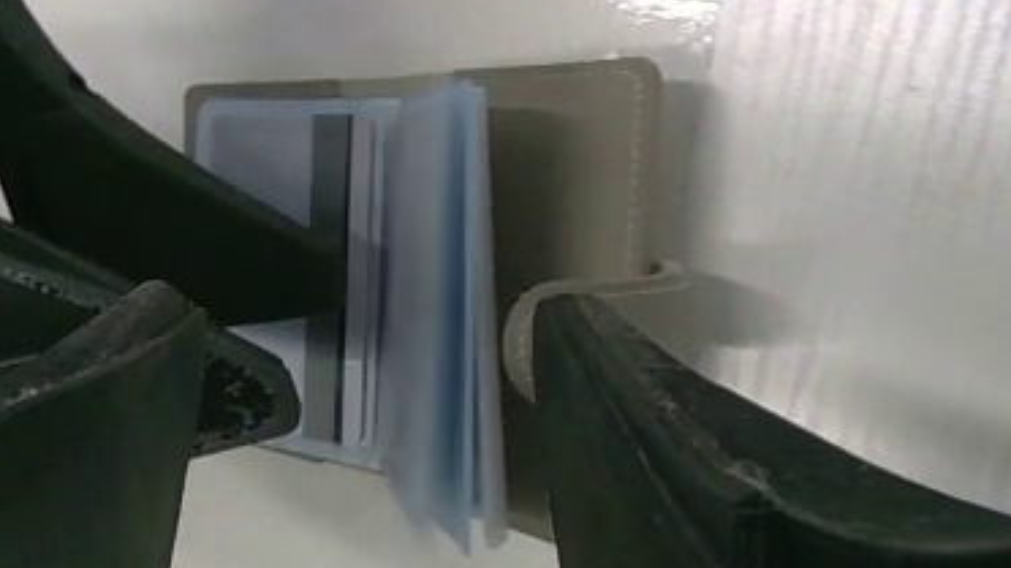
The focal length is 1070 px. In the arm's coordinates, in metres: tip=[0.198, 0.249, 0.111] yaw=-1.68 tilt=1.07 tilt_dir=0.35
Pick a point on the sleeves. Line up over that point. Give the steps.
Sleeves: at (444, 292)
Going straight down, the gripper lands at: (650, 282)
Error right in the picture ≈ -0.028 m
Error up in the picture ≈ -0.002 m
Picture right, in the arm's axes = (cos(yaw), sin(yaw)) = (cos(-1.68), sin(-1.68)) = (-0.109, -0.994)
Picture up, in the arm's axes = (-sin(yaw), cos(yaw)) = (0.994, -0.109)
Move = error right × picture right + error up × picture up = -0.028 × (-0.109, -0.994) + (-0.002) × (0.994, -0.109) = (0.001, 0.028) m
Target = tip + move = (0.198, 0.249) + (0.001, 0.028) = (0.199, 0.277) m
Length of the move = √(0.001² + 0.028²) = 0.028 m
Lined up to begin with (within 0.02 m)? 0.028 ≥ 0.02, so no
